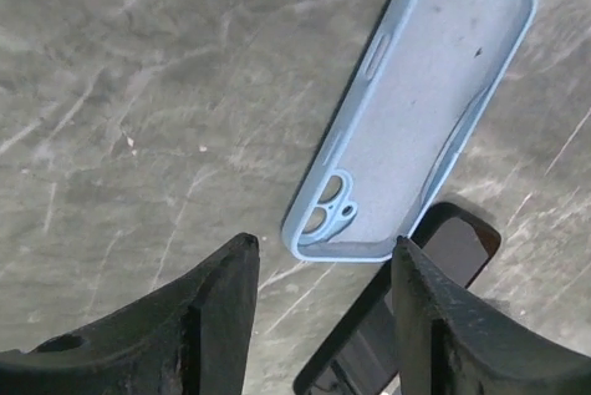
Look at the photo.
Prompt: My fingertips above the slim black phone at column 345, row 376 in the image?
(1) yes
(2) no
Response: (1)

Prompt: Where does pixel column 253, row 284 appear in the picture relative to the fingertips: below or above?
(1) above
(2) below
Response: (2)

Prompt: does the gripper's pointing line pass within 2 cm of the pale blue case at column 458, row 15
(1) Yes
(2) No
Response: (2)

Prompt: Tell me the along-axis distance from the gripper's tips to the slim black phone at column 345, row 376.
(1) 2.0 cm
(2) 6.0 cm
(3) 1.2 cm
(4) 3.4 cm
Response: (4)

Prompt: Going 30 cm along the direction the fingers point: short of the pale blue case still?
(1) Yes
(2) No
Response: (2)

